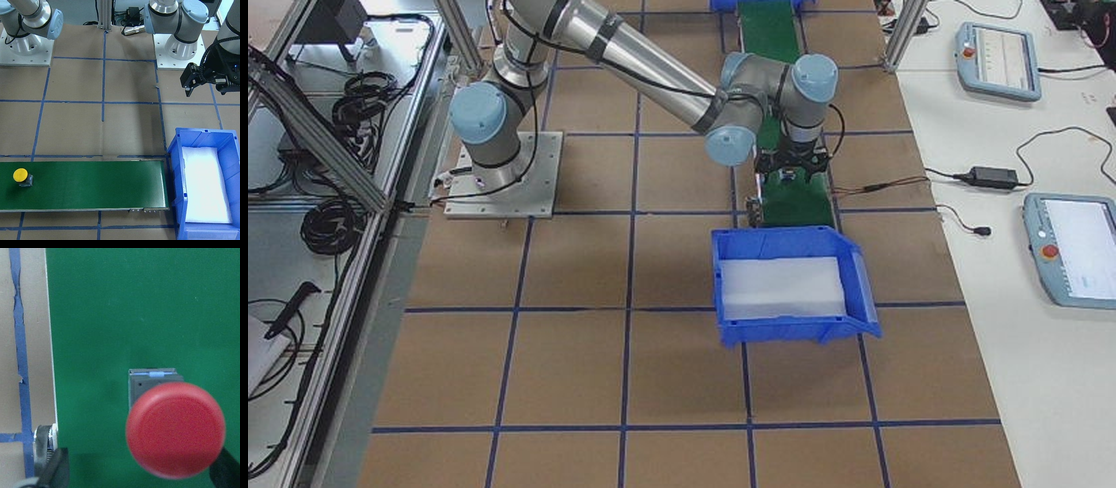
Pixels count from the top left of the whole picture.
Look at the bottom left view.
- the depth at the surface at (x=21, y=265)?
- around 8.5 in
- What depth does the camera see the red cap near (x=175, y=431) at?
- around 3.9 in
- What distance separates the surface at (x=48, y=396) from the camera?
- around 9.1 in
